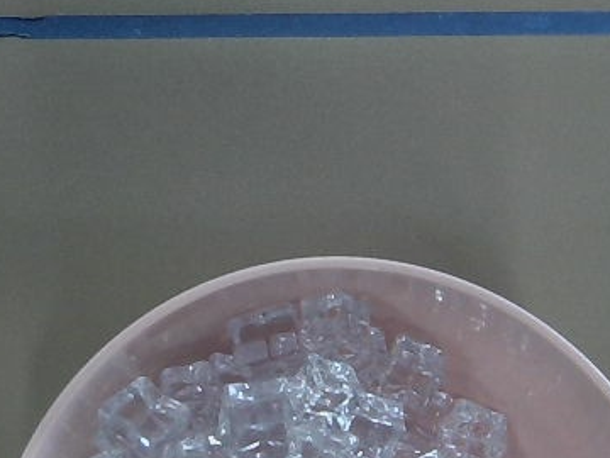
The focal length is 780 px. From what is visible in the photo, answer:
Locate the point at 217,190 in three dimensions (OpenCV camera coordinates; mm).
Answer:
(-37, -16, 329)

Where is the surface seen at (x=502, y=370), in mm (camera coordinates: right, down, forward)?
(65, 47, 268)

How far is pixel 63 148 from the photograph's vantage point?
32.5 cm

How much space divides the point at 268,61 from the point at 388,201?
0.256 ft

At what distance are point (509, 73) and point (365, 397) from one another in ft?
0.511

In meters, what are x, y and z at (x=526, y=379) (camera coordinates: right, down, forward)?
(0.071, 0.048, 0.260)

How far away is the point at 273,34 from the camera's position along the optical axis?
13.26 inches

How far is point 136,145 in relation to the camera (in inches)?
12.91

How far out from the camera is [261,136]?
13.10 inches

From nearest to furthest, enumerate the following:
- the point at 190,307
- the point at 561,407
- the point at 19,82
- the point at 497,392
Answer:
the point at 190,307 < the point at 561,407 < the point at 497,392 < the point at 19,82

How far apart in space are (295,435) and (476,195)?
0.432 feet

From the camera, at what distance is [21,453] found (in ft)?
1.025

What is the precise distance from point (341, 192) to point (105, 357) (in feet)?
0.468

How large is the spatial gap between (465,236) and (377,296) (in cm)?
9.6

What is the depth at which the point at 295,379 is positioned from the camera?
0.897 feet

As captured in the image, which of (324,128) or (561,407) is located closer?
(561,407)

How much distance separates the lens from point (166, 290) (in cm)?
32.4

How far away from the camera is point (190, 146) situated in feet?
1.082

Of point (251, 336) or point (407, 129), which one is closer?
point (251, 336)

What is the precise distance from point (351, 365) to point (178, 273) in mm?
89

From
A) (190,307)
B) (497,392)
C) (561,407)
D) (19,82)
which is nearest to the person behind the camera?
(190,307)

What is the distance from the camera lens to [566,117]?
1.131 feet

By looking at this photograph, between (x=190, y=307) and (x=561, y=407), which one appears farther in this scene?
(x=561, y=407)
